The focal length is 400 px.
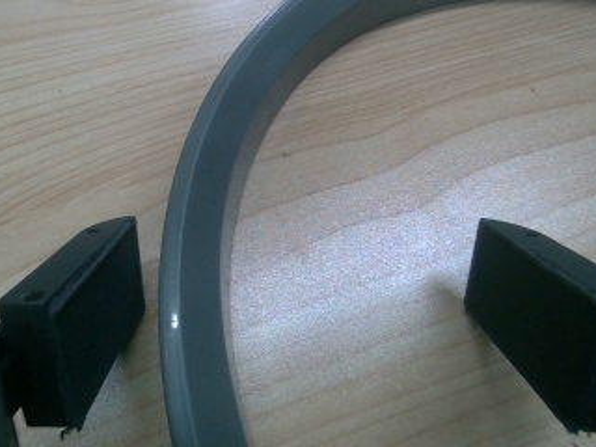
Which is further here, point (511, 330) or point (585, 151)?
point (585, 151)

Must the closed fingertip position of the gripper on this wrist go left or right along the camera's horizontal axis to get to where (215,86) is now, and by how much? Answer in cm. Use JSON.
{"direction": "left", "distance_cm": 2.3}

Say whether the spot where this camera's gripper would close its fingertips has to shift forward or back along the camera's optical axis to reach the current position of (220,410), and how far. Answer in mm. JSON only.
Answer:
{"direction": "back", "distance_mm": 39}

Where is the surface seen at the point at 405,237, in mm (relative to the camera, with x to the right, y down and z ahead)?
(29, 4, 114)

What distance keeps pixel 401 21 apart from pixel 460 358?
4.78 inches

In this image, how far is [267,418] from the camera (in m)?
0.091

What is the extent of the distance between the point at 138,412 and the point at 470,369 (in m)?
0.078

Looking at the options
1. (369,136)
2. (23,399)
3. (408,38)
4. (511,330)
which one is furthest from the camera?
(408,38)

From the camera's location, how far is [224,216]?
94mm

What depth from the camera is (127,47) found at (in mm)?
139

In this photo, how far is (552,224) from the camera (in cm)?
11.9

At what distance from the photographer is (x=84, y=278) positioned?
0.066 meters

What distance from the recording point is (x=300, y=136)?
0.415 feet

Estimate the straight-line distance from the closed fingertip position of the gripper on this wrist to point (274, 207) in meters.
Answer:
0.014

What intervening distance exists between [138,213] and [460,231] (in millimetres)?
90

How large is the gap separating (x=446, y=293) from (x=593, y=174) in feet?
0.209

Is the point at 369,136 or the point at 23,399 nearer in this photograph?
the point at 23,399

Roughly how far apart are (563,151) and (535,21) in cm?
6.1

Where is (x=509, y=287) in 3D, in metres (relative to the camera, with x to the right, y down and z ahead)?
(0.041, 0.012, 0.081)

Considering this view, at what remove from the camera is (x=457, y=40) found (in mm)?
151

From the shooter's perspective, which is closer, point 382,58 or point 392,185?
point 392,185

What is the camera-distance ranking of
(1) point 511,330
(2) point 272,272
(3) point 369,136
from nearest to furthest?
(1) point 511,330
(2) point 272,272
(3) point 369,136

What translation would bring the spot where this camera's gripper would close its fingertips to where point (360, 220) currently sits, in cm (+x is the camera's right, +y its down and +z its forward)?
(1.6, -0.7, 0.2)

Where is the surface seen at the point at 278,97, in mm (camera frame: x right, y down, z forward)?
(-6, -39, 123)

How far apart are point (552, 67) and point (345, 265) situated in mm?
108

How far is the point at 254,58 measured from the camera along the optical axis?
0.365 feet

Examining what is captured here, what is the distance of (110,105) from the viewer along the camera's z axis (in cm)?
12.7
